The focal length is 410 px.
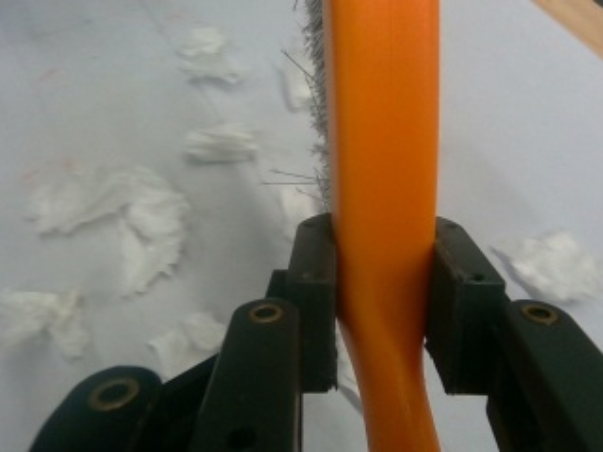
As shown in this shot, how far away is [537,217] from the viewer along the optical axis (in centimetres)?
24.4

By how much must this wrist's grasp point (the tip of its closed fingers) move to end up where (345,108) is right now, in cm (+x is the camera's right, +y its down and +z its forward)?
(-1.1, -3.0, -2.9)

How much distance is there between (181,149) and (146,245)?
68 millimetres

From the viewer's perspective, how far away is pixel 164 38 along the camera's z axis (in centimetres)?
30.6

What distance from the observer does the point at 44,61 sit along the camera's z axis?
0.956ft

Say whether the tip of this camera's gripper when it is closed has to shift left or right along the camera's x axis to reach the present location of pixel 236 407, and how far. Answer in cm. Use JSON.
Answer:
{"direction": "left", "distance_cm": 2.8}

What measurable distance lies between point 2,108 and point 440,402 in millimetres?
308

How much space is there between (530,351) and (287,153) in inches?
8.56

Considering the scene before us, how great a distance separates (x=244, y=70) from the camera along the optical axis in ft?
0.965

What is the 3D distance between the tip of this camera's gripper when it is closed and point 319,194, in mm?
137

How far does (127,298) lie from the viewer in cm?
21.6

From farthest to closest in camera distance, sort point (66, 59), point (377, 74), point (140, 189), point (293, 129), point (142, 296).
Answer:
point (66, 59) → point (293, 129) → point (140, 189) → point (142, 296) → point (377, 74)

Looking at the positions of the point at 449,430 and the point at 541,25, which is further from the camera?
the point at 541,25

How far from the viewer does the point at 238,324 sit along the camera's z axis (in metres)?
0.069

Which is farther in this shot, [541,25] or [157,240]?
[541,25]

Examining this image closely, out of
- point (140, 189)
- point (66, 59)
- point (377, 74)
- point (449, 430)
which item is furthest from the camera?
point (66, 59)

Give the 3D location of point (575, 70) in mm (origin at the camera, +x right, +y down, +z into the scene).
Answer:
(220, -125, 306)

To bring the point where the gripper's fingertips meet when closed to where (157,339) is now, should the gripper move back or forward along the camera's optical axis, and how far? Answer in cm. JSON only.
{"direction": "forward", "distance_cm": 9.5}

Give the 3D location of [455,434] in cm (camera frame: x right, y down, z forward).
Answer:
(7.3, 10.0, 18.9)

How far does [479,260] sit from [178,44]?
29.2cm

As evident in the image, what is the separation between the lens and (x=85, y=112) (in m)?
0.273

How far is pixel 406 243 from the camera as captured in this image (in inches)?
3.38

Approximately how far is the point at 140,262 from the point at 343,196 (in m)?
0.166

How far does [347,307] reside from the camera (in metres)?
0.093

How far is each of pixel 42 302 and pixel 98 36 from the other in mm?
196

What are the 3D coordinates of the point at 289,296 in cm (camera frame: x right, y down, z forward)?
(-0.2, 1.3, 7.7)

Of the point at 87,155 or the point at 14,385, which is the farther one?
the point at 87,155
